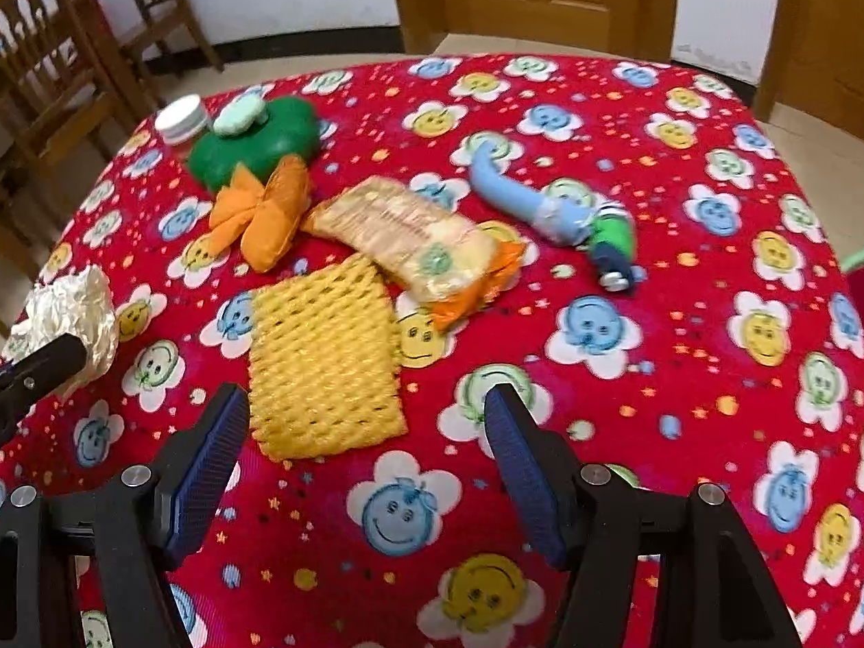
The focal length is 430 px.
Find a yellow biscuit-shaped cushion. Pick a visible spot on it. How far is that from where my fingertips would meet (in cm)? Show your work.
Where the fingertips would meet: at (374, 396), depth: about 12.9 cm
Yellow biscuit-shaped cushion: at (324, 353), depth: about 15.8 cm
Ahead = object depth - fingertip depth = 15.8 - 12.9 = 2.9 cm
Right of the fingertips: about -1.9 cm
Down from the fingertips: about -0.9 cm
Distance = sqrt(ahead^2 + right^2 + down^2) = sqrt(2.9^2 + (-1.9)^2 + (-0.9)^2) = 3.6 cm
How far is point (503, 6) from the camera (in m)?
1.312
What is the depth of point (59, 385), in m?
0.142
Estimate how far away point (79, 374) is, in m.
0.158
